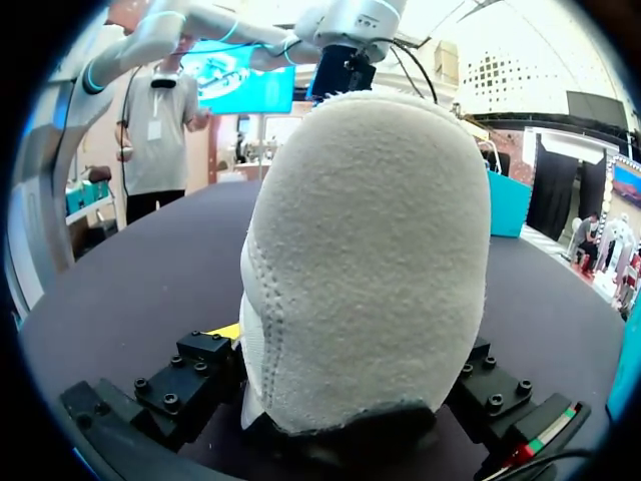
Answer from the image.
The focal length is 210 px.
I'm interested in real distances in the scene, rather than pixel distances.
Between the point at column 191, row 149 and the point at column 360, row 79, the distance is 426.7 cm.
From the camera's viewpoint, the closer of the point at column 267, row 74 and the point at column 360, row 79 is the point at column 360, row 79.
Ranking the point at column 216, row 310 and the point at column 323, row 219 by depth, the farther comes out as the point at column 216, row 310.
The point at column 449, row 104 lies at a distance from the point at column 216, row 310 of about 747.5 cm.
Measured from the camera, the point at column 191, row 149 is 301.9 cm away.
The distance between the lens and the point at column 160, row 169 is 68.4 cm.
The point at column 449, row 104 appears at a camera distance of 480.8 cm.
